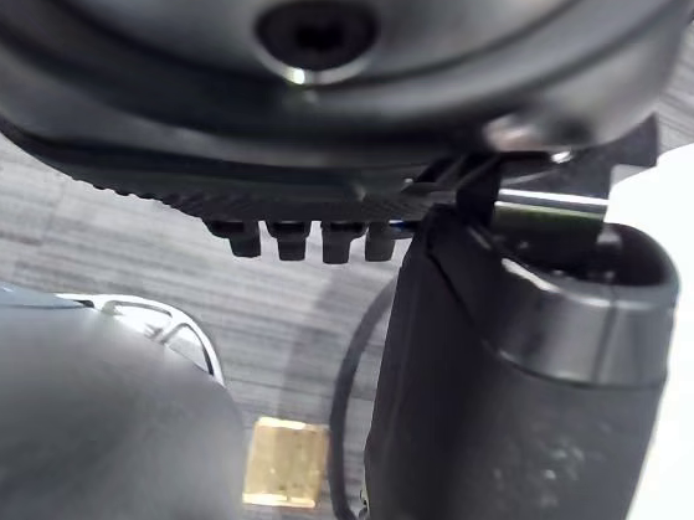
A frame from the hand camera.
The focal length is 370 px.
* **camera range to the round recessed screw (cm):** 4
